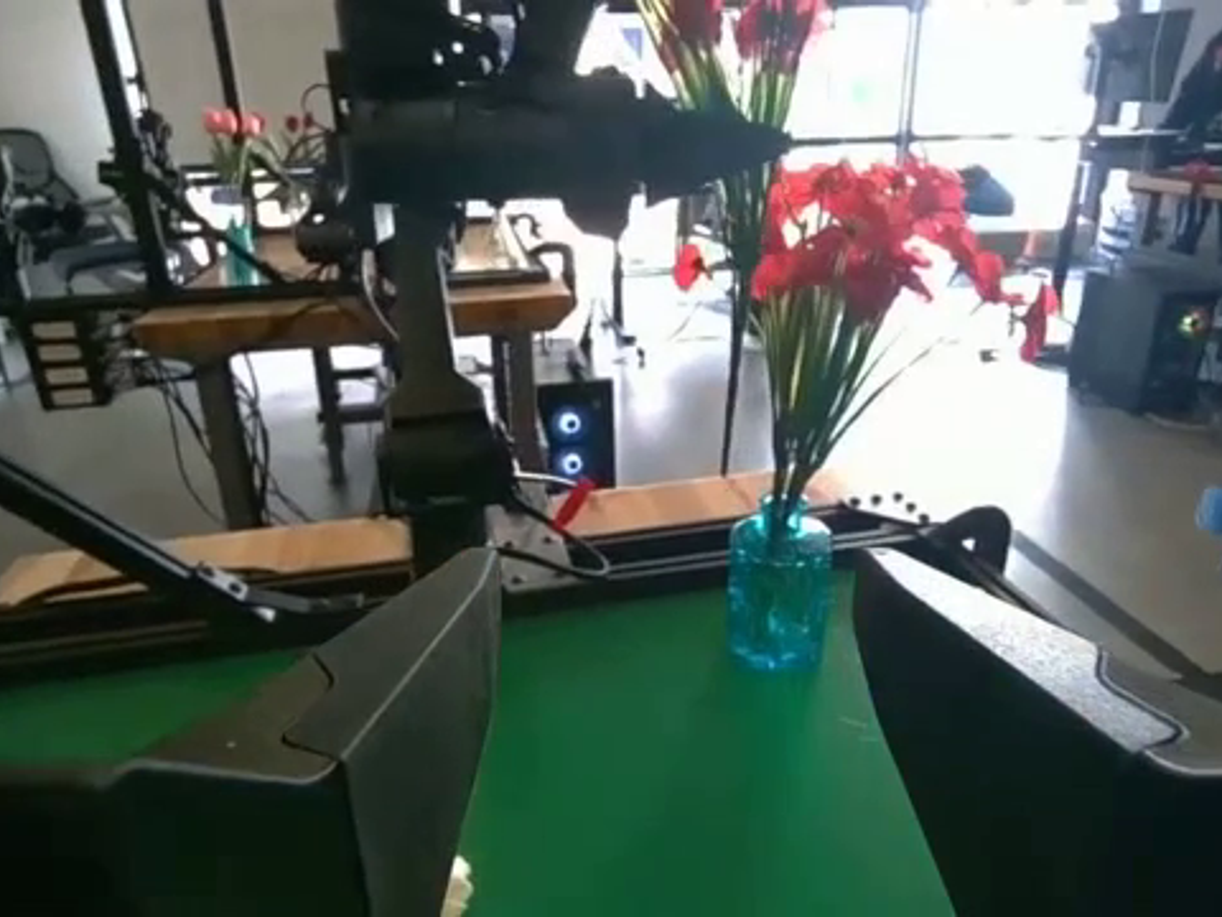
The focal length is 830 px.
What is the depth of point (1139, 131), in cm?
357.2
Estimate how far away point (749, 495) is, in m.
0.76
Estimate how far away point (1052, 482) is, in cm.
277.8
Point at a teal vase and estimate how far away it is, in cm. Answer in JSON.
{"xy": [780, 587], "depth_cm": 49.9}
